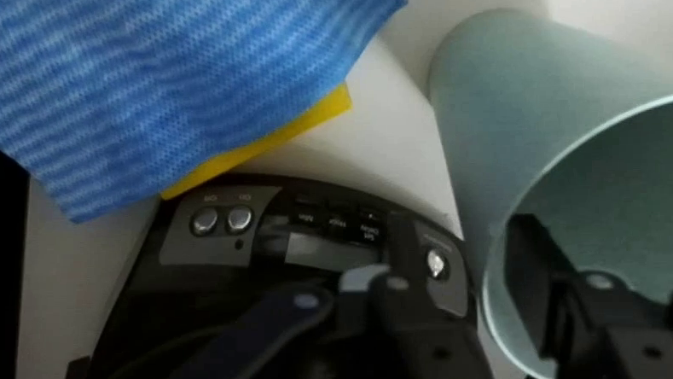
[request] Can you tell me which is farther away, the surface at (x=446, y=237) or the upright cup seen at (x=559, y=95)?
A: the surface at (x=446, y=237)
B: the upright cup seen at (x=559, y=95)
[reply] A
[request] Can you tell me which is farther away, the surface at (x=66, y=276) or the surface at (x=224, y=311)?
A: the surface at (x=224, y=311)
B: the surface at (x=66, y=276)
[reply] B
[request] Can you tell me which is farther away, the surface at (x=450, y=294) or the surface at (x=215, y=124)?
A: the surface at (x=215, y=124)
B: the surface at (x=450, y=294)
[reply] B
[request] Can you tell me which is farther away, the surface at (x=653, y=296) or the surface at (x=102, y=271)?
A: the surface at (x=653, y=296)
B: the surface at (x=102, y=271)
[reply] B
